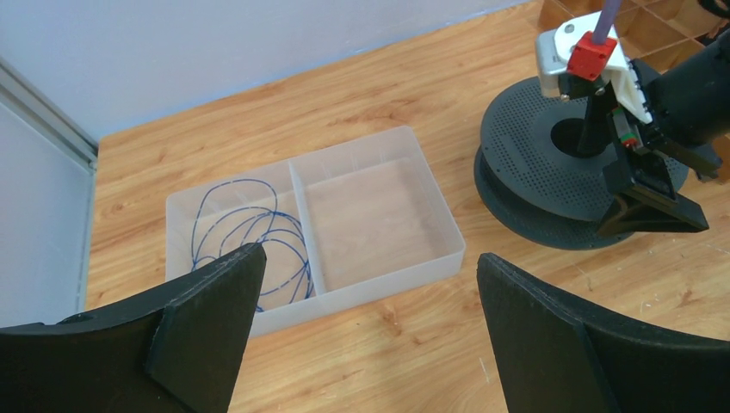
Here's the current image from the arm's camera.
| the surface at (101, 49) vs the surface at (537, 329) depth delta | 38 cm |
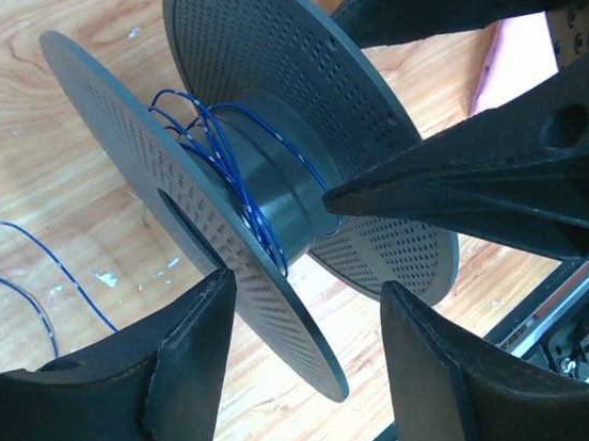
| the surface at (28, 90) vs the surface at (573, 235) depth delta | 15 cm |
